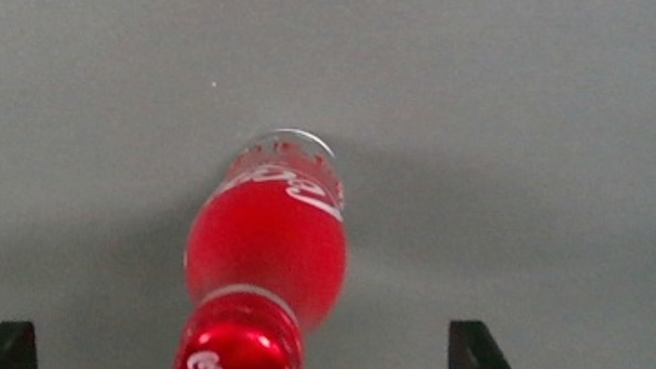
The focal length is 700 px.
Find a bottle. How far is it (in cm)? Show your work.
Location: (264, 248)
Endpoints: (185, 274), (339, 290)
Size in the image = √((339 − 185)² + (290 − 274)²) = 155 px
Physical size ≈ 4.6 cm
Depth = focal length × physical size / size in the image = 700 × 4.6 / 155 = 20.8 cm
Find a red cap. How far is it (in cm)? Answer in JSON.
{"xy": [240, 355], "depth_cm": 14.5}
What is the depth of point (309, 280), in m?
0.194
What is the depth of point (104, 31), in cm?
32.4
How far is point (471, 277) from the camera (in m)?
0.328
